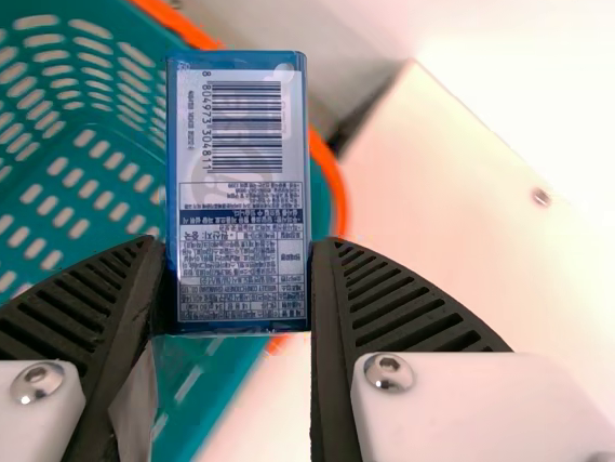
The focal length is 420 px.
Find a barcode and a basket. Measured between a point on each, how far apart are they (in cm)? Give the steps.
Barcode: at (245, 108), depth ≈ 11.7 cm
Basket: at (44, 49), depth ≈ 29.1 cm
Gap in the image plane ≈ 17.2 cm
Depth gap = 29.1 - 11.7 = 17.4 cm
Distance = √(gap in the image plane² + depth gap²) = √(17.2² + 17.4²) = 24.5 cm
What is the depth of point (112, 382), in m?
0.072
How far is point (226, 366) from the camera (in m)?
0.228
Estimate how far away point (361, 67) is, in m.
0.406
